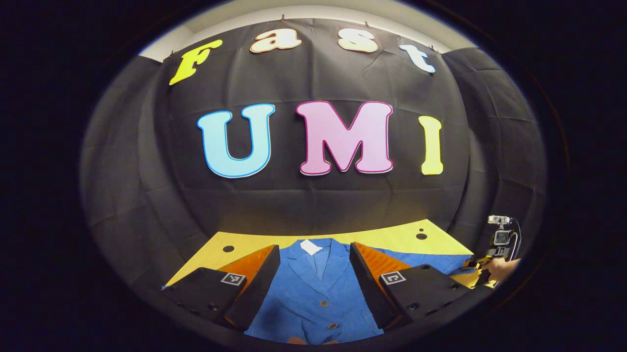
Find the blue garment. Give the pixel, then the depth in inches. [313, 297], 12.7 inches
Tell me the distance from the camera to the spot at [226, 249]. 21.0 inches.
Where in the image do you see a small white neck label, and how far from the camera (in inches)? [311, 247], 23.1 inches
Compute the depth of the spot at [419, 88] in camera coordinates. 16.7 inches.
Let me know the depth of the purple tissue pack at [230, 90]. No purple tissue pack in view.
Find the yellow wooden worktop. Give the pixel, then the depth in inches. [245, 242], 23.9 inches
